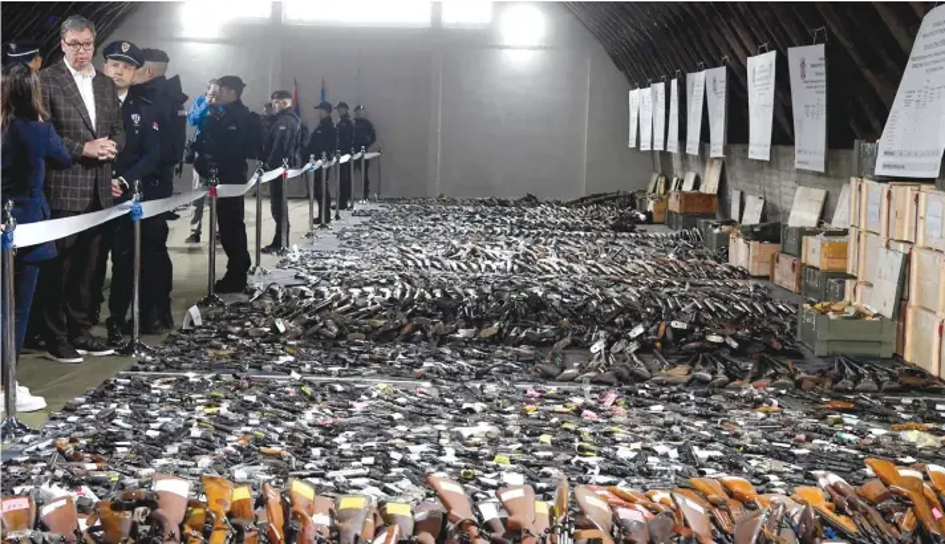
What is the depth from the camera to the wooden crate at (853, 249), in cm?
845.3
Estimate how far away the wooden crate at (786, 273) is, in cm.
1062.5
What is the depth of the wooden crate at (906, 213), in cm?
748.8
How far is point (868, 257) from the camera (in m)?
8.125
